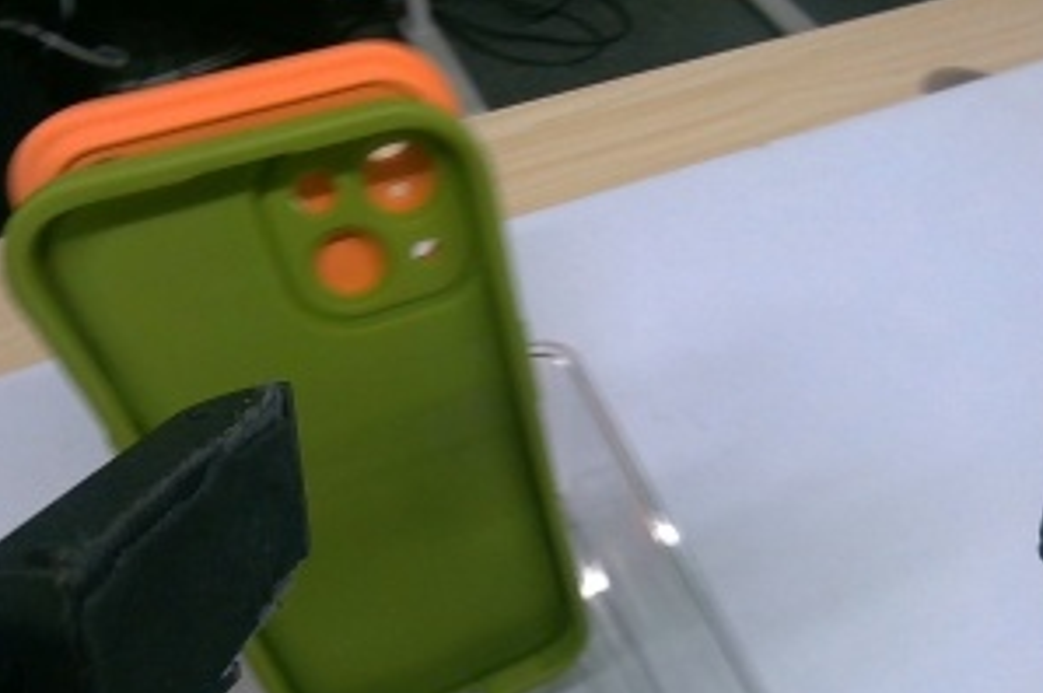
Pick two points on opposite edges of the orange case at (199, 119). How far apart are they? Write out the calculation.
Physical size ~ 6.9 cm
Endpoints: (12, 159), (440, 70)
Apparent size = sqrt((440 - 12)**2 + (159 - 70)**2) = 437 px
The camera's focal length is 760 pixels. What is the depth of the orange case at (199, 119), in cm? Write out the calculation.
Depth = focal length * physical size / apparent size = 760 * 6.9 / 437 = 12.0 cm
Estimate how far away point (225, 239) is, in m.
0.129
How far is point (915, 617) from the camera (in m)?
0.226
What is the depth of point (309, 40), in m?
1.348
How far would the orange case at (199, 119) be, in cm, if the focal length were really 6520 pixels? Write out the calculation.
Depth = focal length * physical size / apparent size = 6520 * 6.9 / 437 = 102.9 cm
